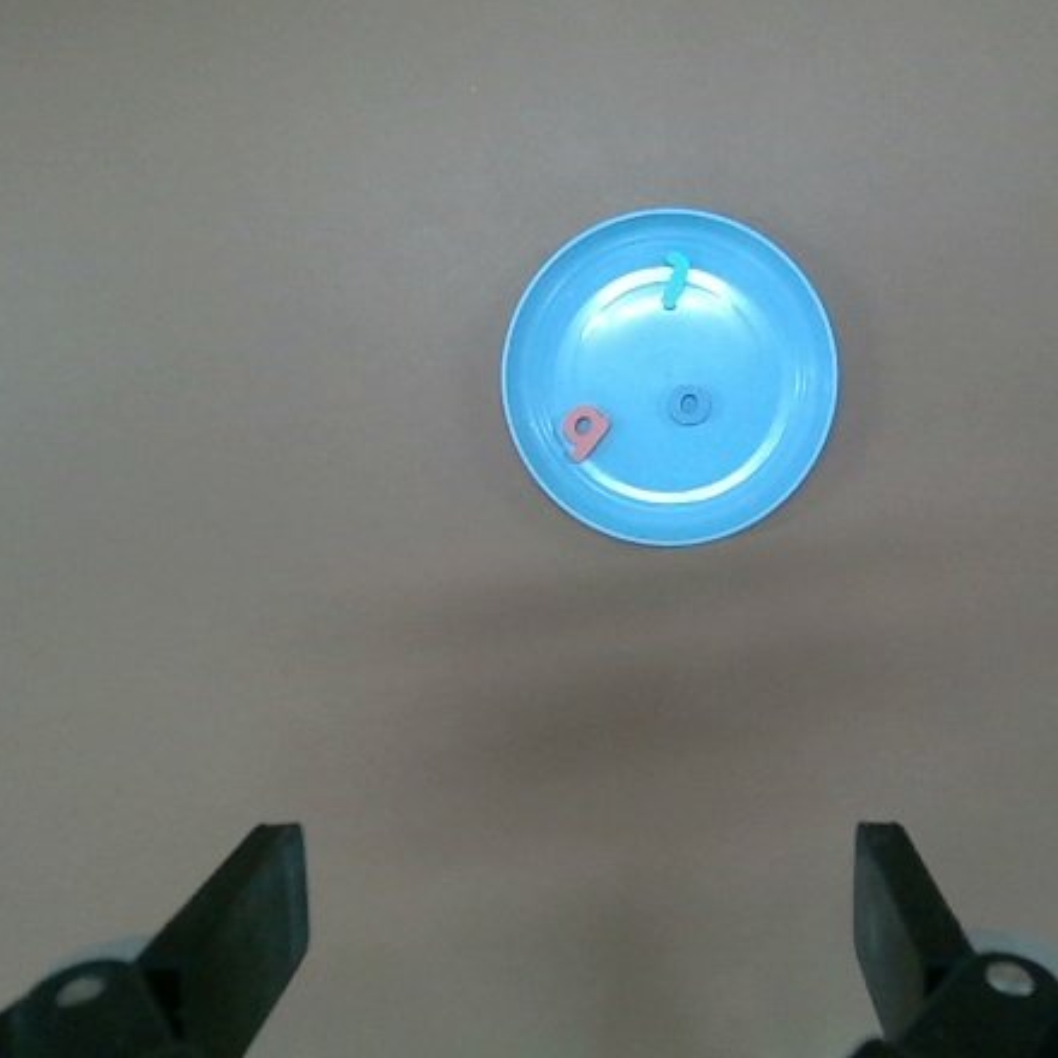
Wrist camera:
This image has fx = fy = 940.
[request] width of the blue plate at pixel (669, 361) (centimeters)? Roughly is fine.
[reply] 20
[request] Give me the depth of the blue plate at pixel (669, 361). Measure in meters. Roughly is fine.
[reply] 0.57
